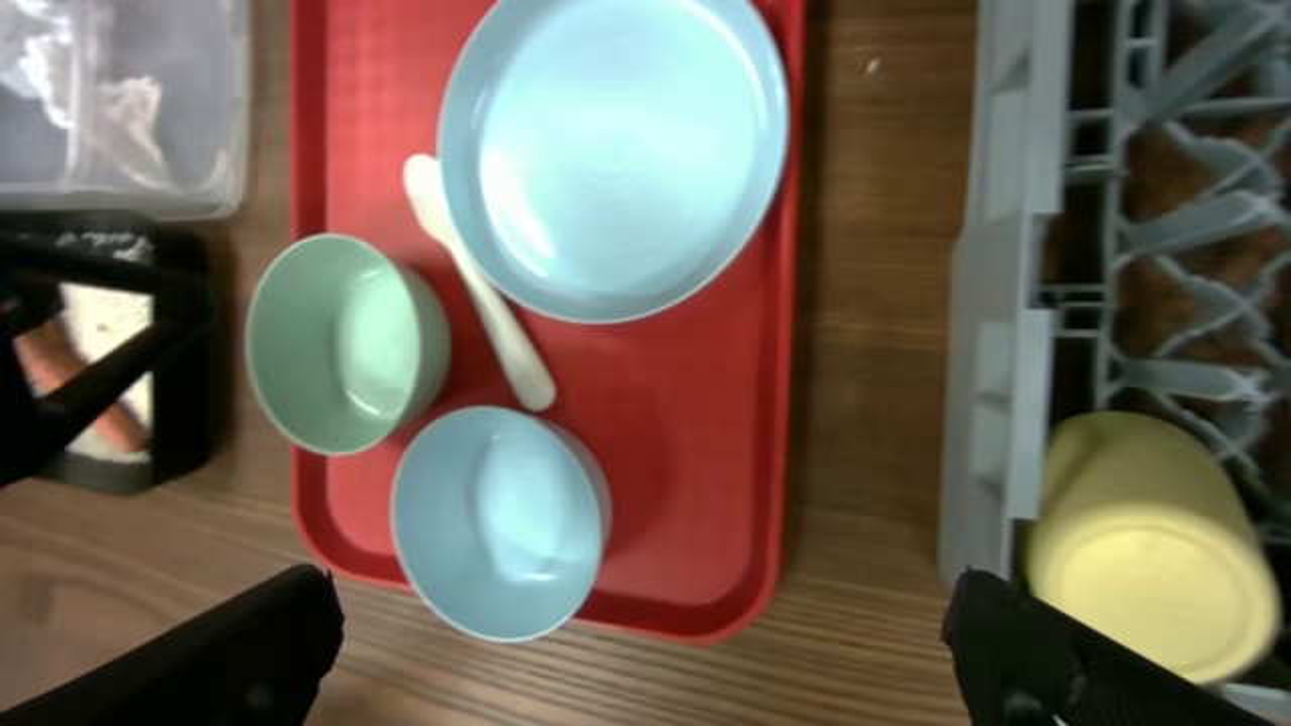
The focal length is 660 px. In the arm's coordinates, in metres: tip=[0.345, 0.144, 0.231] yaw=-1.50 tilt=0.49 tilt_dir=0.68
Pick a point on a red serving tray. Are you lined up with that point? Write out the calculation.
Red serving tray: pixel (670, 380)
Going straight down, the gripper lands at: (777, 422)
Gap right in the image ≈ -0.057 m
Gap up in the image ≈ 0.018 m
Image right, in the arm's axes = (cos(yaw), sin(yaw)) = (cos(-1.50), sin(-1.50)) = (0.071, -0.997)
Image up, in the arm's axes = (-sin(yaw), cos(yaw)) = (0.997, 0.071)
Move = gap right * image right + gap up * image up = -0.057 * (0.071, -0.997) + 0.018 * (0.997, 0.071) = (0.014, 0.058) m
New position = tip + move = (0.345, 0.144) + (0.014, 0.058) = (0.359, 0.202) m
Distance to move = sqrt(0.014^2 + 0.058^2) = 0.060 m
Lined up (within 0.02 m)? 0.060 >= 0.02, so no
